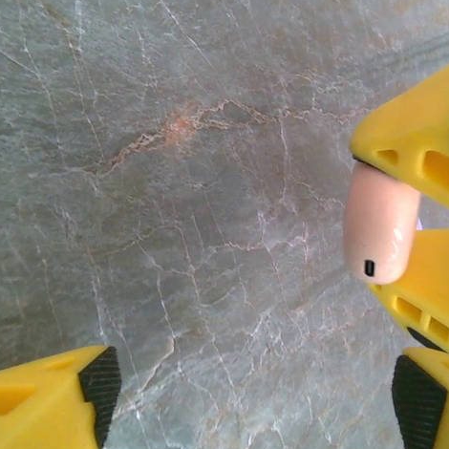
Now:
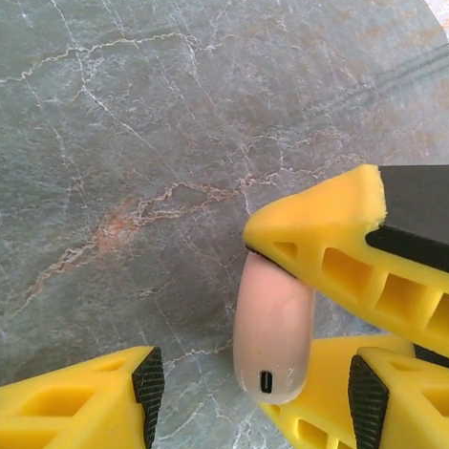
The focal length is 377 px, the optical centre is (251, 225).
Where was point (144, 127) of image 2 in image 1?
[205, 45]
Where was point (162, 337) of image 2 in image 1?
[208, 225]
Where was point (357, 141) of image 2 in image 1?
[380, 99]
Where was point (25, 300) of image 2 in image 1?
[111, 166]
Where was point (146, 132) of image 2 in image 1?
[207, 50]
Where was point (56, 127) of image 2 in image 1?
[139, 30]
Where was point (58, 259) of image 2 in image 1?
[136, 140]
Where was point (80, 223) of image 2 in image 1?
[153, 115]
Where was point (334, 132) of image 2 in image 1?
[361, 86]
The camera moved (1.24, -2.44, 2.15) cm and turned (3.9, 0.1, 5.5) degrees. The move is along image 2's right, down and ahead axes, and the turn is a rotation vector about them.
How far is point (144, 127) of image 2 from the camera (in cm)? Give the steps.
Match in image 1: (205, 45)
Lens distortion: small
Without the rotation = (205, 45) rotated by (-3.9, -0.1, -5.5) degrees = (190, 81)
Shift in x = 190 - 144 = 46 px
Pixels from centre = 190 - 251 = -61 px
Depth = (focal length * move right - pixels from centre * move ahead) / shift = (377 * 1.24 - (-61) * 2.15) / 46 = (467.48 - (-131.15)) / 46 = 598.63 / 46 = 13.0 cm
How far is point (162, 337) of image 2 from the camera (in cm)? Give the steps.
Match in image 1: (208, 225)
Lens distortion: small
Without the rotation = (208, 225) rotated by (-3.9, -0.1, -5.5) degrees = (209, 255)
Shift in y = 255 - 337 = -82 px
Pixels from centre = 255 - 225 = 30 px
Depth = (focal length * move down - pixels from centre * move ahead) / shift = (377 * (-2.44) - 30 * 2.15) / (-82) = (-919.88 - 64.5) / (-82) = -984.38 / (-82) = 12.0 cm
